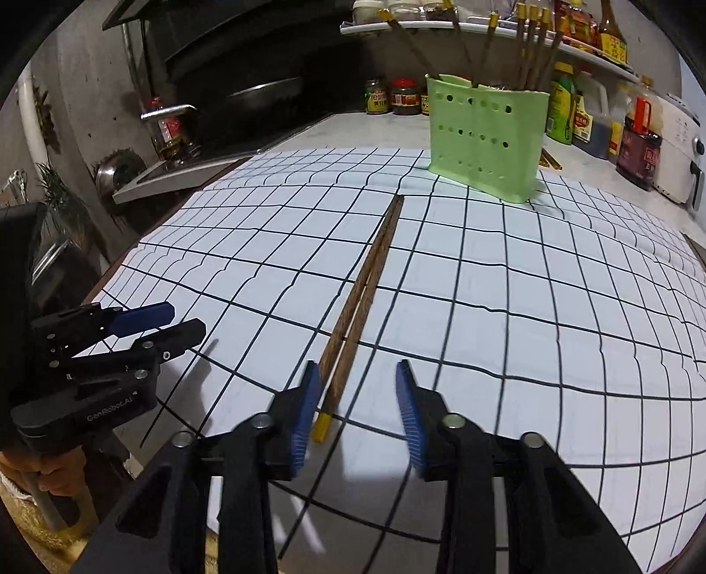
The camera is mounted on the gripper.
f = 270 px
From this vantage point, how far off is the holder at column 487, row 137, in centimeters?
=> Around 23.0 cm.
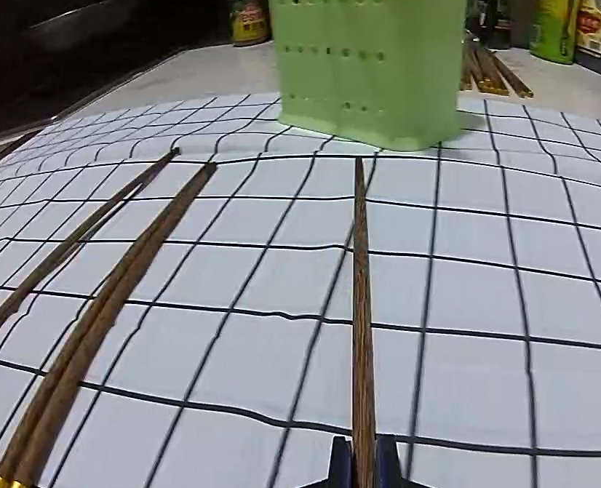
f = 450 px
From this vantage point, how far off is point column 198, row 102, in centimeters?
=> Around 47.1 cm.
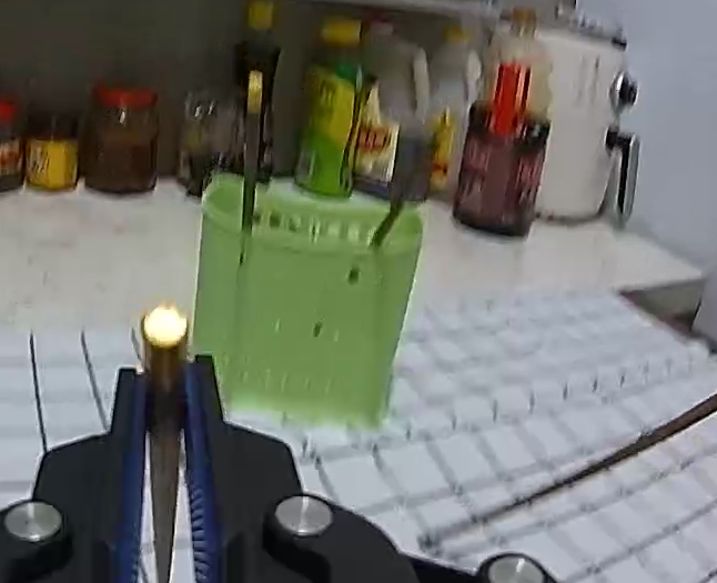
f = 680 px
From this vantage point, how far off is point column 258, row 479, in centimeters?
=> Around 9.1 cm.
